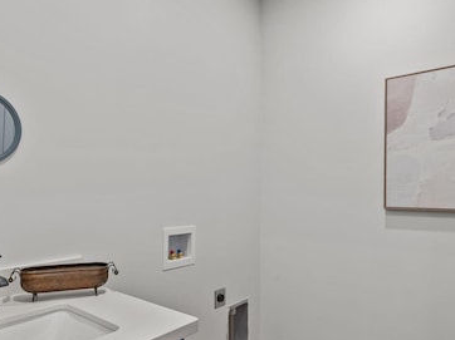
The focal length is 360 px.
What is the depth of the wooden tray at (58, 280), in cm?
129.3
